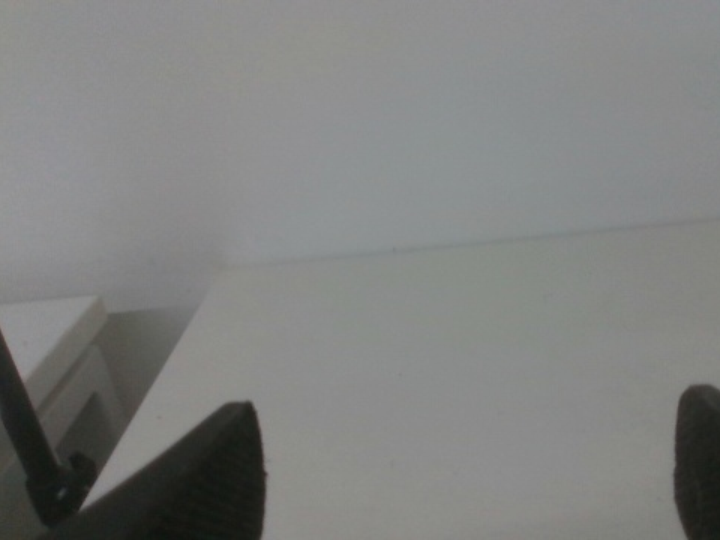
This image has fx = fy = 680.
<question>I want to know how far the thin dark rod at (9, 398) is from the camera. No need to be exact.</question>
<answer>~17 inches.</answer>
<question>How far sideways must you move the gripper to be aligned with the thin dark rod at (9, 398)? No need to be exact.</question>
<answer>11 inches to the left.</answer>
